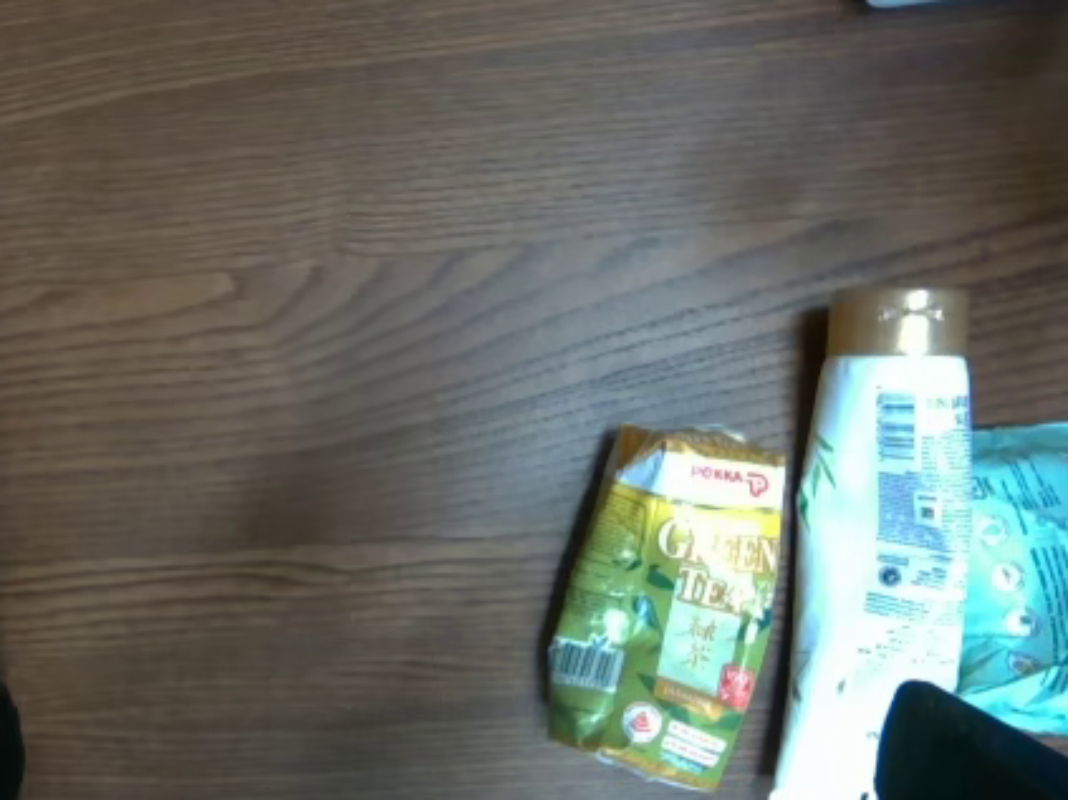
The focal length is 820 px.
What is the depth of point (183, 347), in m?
0.365
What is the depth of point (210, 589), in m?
0.359
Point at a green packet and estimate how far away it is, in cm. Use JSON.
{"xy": [660, 644], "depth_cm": 31.1}
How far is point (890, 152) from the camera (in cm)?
35.3
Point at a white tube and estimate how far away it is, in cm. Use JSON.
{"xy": [882, 498], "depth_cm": 30.9}
